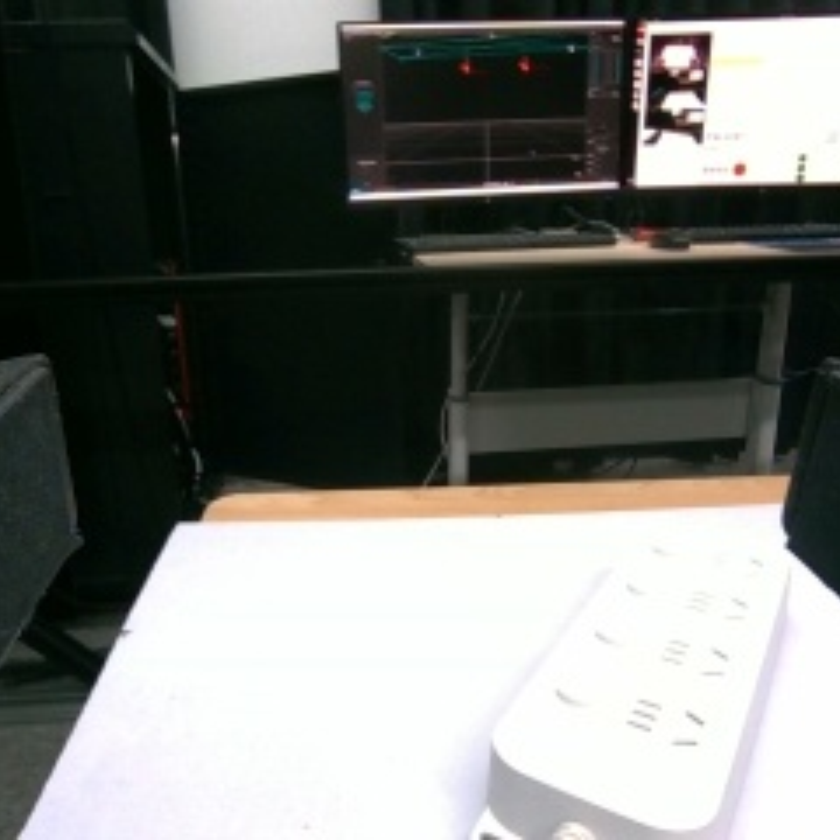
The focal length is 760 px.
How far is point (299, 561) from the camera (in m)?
0.436
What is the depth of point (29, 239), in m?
1.277
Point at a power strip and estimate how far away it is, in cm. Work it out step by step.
Position in the image: (621, 743)
Opposite edges: (533, 675), (752, 719)
Size in the image = √((752 - 533)² + (719 - 675)²) = 223 px
Physical size ≈ 7.3 cm
Depth = focal length · physical size / size in the image = 760 · 7.3 / 223 = 24.9 cm
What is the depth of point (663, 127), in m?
1.745
